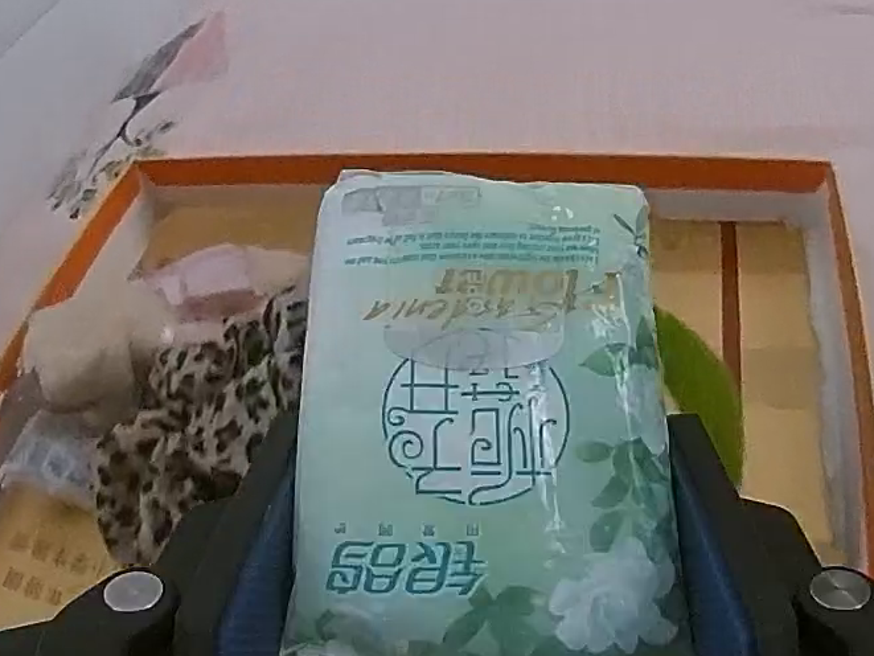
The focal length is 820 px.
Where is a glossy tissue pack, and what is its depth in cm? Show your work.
Pixel: (483, 441)
Edge pixels: (300, 420), (669, 444)
Size in pixels = √((669 − 300)² + (444 − 420)²) = 370 px
Real size ≈ 4.8 cm
Distance from the camera = focal length × real size / size in pixels = 820 × 4.8 / 370 = 10.6 cm
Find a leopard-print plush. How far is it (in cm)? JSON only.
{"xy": [205, 426], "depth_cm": 20.2}
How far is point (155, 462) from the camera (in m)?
0.197
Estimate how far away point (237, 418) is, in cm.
20.2
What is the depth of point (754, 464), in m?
0.229
